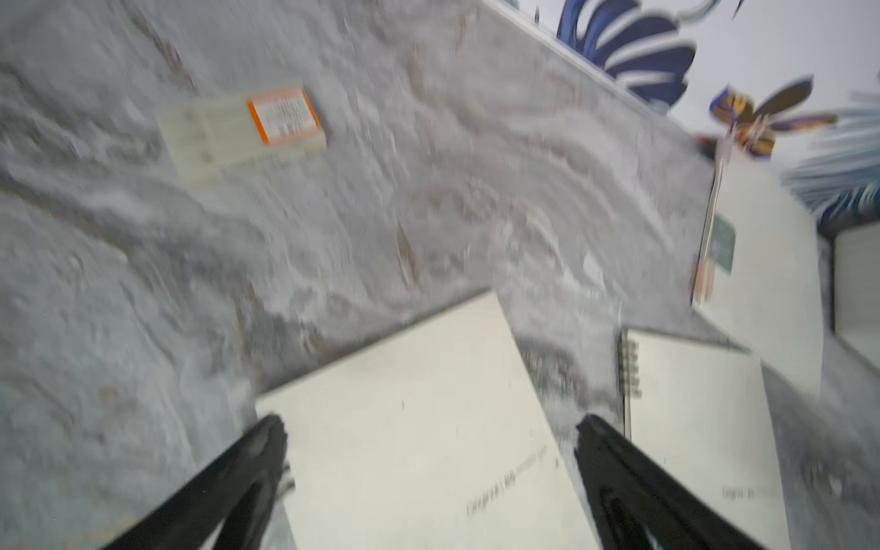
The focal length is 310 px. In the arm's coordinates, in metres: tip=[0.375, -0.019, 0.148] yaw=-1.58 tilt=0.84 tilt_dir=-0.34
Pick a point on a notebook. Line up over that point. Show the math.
Notebook: at (426, 463)
Spot straight below the gripper: (370, 397)
Offset right in the picture ≈ 0.040 m
Offset up in the picture ≈ -0.041 m
Picture right, in the arm's axes = (cos(yaw), sin(yaw)) = (cos(-1.58), sin(-1.58)) = (-0.009, -1.000)
Picture up, in the arm's axes = (-sin(yaw), cos(yaw)) = (1.000, -0.009)
Move = offset right · picture right + offset up · picture up = 0.040 · (-0.009, -1.000) + (-0.041) · (1.000, -0.009) = (-0.041, -0.040) m
Target = tip + move = (0.375, -0.019) + (-0.041, -0.040) = (0.334, -0.059) m
Length of the move = √((-0.041)² + (-0.040)²) = 0.057 m
Lined up before the move (within 0.02 m)? 0.057 ≥ 0.02, so no
